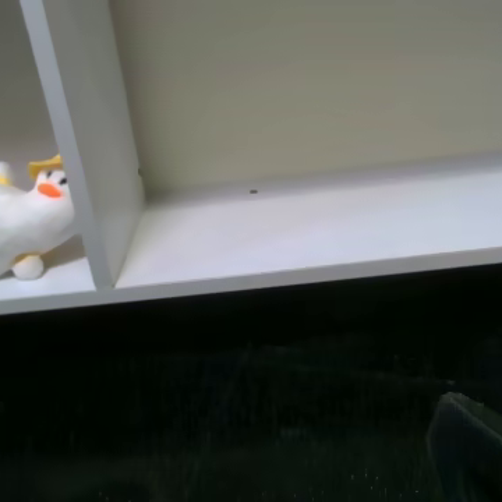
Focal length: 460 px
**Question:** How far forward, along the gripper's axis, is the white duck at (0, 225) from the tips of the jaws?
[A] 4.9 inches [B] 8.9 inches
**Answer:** B

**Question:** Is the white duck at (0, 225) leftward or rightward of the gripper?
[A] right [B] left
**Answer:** B

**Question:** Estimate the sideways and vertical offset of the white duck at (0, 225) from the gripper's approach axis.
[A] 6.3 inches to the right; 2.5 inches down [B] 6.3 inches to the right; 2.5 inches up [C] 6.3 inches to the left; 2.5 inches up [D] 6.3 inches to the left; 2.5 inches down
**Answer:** D

